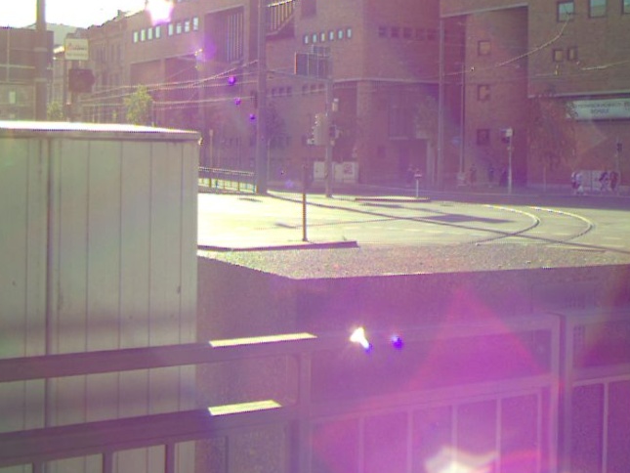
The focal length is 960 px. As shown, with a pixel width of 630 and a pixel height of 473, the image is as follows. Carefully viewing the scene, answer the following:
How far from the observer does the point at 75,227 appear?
22671mm

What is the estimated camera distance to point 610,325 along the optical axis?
9152 millimetres

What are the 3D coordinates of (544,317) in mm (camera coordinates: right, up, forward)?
(2306, -763, 9925)

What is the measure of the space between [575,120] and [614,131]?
3.07 meters

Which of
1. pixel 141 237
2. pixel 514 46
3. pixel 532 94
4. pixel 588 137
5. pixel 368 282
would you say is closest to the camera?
pixel 368 282

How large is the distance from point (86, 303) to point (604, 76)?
61442 millimetres

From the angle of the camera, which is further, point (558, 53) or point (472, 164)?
point (472, 164)

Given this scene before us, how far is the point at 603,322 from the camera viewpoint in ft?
30.6

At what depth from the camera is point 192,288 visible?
1132cm

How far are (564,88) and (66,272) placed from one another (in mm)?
60914

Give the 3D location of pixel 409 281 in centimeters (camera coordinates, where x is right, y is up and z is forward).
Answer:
(117, -53, 1213)

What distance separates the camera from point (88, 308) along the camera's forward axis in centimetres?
963

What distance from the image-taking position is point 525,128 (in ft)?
210

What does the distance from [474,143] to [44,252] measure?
2450 inches

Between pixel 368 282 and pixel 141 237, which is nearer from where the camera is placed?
pixel 368 282

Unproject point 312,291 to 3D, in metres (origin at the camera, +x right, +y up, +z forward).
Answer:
(-0.05, -0.59, 11.16)

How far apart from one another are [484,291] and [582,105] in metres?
59.5

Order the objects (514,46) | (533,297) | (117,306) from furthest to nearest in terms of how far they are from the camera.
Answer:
1. (514,46)
2. (533,297)
3. (117,306)

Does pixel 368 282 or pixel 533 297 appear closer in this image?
pixel 533 297

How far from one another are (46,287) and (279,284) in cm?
278

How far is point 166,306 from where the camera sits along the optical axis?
9965mm

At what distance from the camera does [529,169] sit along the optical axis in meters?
71.1

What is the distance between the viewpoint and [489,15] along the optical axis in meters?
73.3
